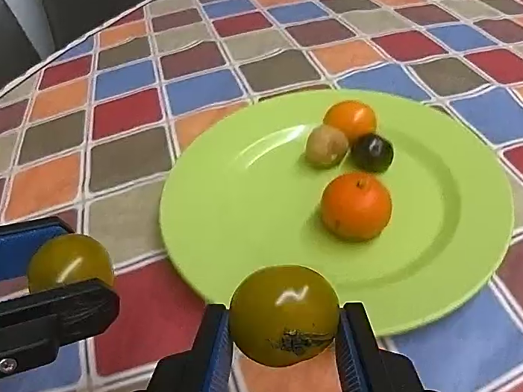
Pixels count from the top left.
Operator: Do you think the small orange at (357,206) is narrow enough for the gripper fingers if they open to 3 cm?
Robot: No
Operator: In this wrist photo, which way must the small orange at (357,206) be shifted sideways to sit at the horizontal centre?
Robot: Left
